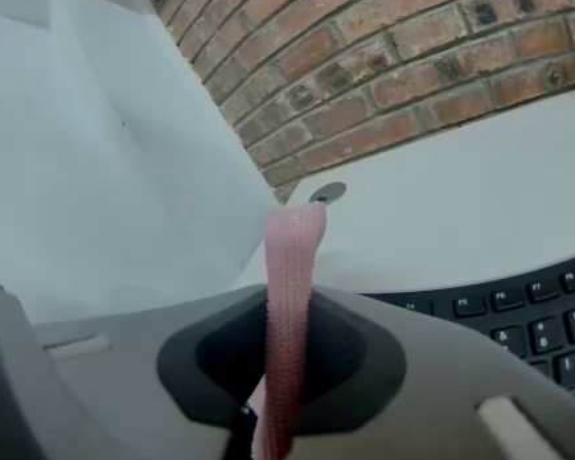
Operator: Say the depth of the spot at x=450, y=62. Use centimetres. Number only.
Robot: 17.2
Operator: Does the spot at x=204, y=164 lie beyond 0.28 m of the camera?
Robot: Yes.
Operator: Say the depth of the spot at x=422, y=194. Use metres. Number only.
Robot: 0.196
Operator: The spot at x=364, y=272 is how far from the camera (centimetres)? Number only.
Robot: 17.7
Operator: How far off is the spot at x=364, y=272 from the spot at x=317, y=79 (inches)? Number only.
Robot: 11.9
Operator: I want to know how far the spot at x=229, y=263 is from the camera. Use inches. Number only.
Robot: 16.5
